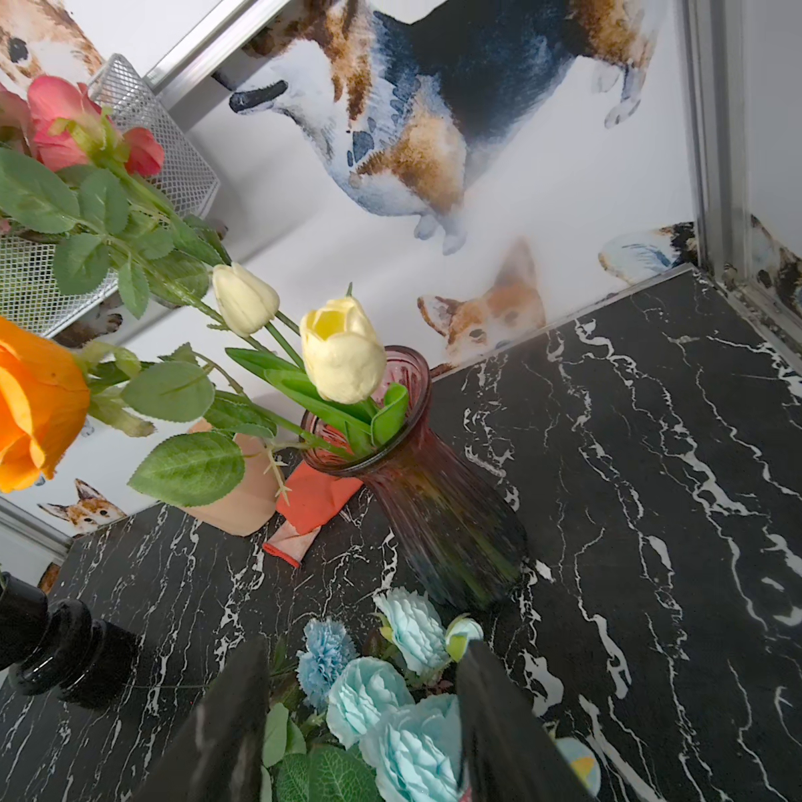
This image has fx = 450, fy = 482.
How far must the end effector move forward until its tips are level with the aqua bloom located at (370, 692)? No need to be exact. 0.14 m forward.
